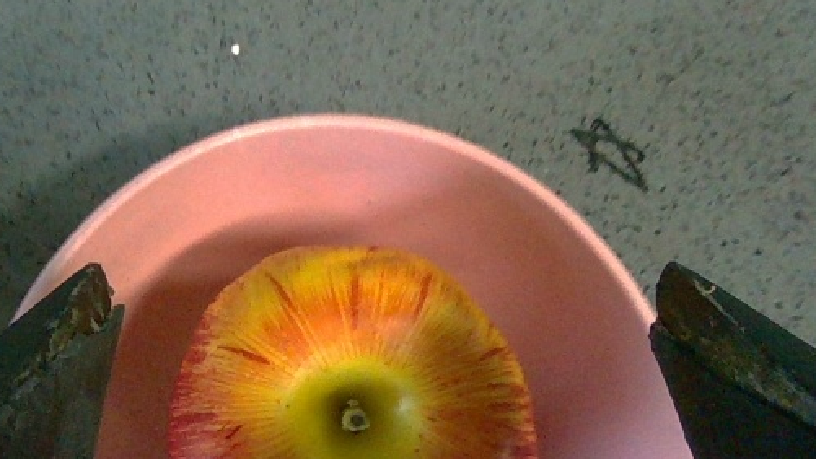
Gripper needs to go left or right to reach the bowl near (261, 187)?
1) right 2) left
2
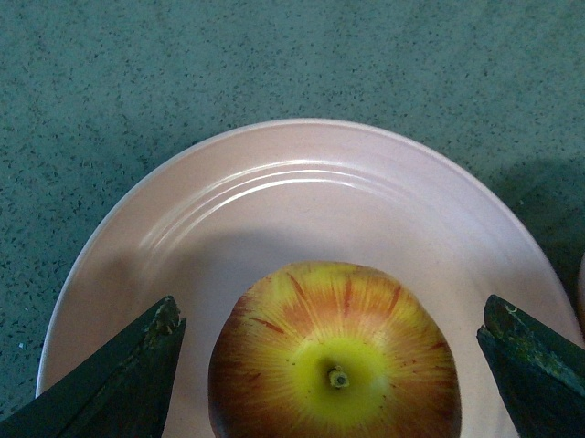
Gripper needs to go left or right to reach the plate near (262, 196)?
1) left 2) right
1
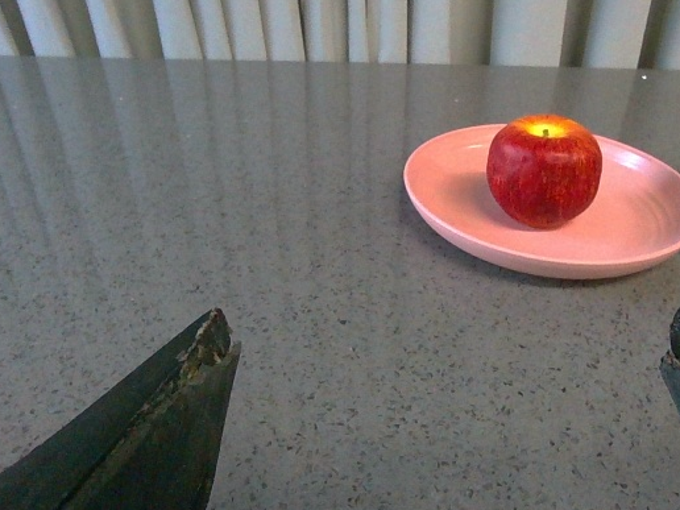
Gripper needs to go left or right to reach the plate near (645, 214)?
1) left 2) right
2
